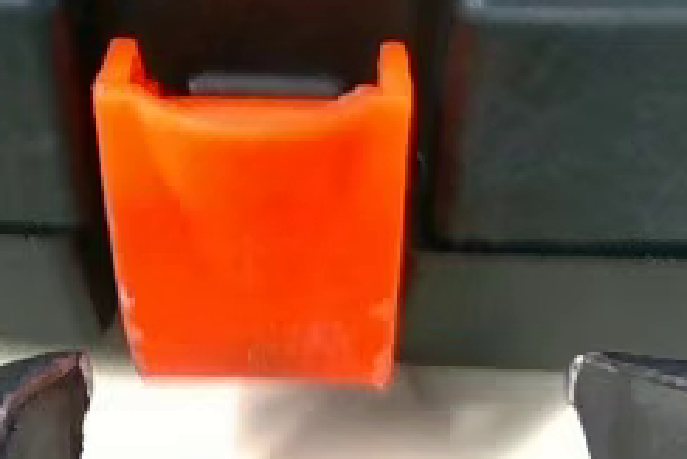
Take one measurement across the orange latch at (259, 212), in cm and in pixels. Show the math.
True size ≈ 2.6 cm
Opposite edges: (104, 210), (405, 214)
Size in the image = sqrt((405 - 104)^2 + (214 - 210)^2) = 301 px
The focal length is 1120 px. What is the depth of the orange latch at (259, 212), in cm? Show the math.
Depth = focal length * true size / size in the image = 1120 * 2.6 / 301 = 9.7 cm
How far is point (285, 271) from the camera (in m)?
0.099
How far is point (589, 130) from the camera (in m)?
0.097
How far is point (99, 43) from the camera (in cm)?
10.1
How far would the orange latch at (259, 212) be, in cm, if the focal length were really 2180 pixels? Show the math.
Depth = focal length * true size / size in the image = 2180 * 2.6 / 301 = 18.8 cm
